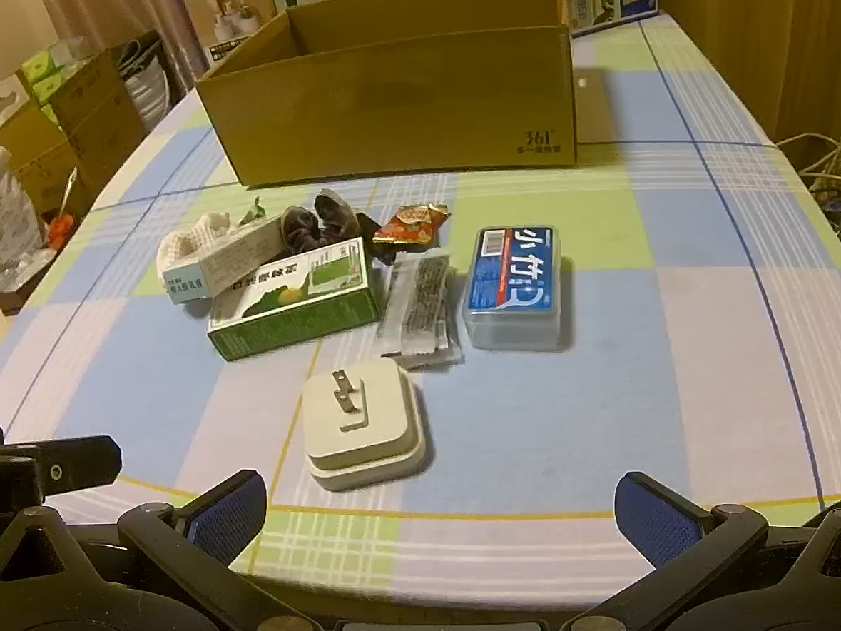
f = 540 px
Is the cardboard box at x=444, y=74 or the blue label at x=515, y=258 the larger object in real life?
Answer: cardboard box
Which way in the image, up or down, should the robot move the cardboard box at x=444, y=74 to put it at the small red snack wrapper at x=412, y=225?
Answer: down
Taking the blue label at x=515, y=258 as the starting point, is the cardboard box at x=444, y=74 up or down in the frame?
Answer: up
